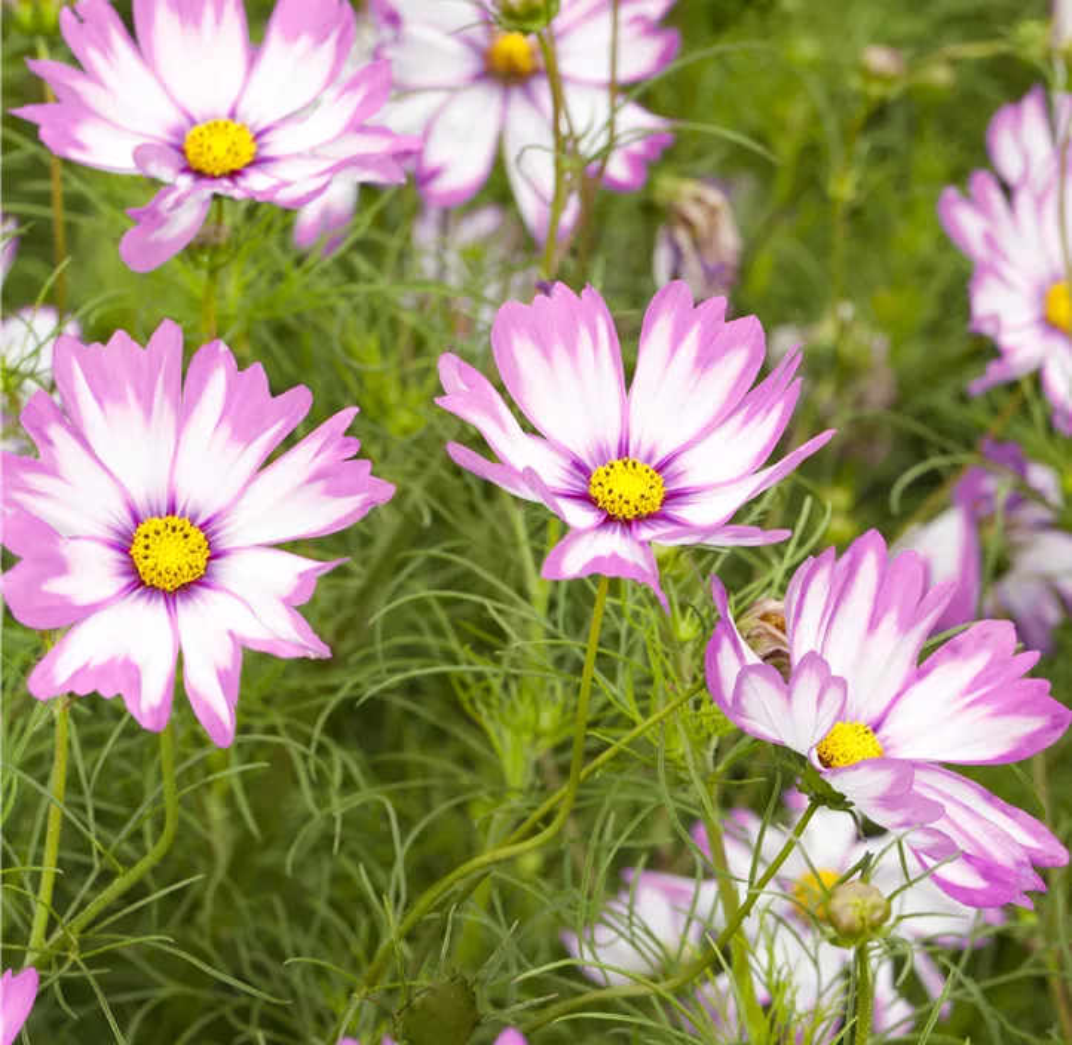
What depth does the camera see the pink petal @ (974,704) at?
Answer: 0.430 meters.
does the yellow disc floret @ (170,551) sit further than 0.3 meters away from the lens
(yes/no)
Answer: Yes.
I want to know how far the cosmos flower @ (636,434) is from the camera.
Answer: 0.458 meters.
quick q: point (92,386) under 0.9 meters from the cam? (yes/no)
Answer: Yes.
closest to cam between point (979,241) and point (273,503)?
Answer: Point (273,503).
Tell me the distance from the viewpoint to point (134,95).
Answer: 0.496 meters.
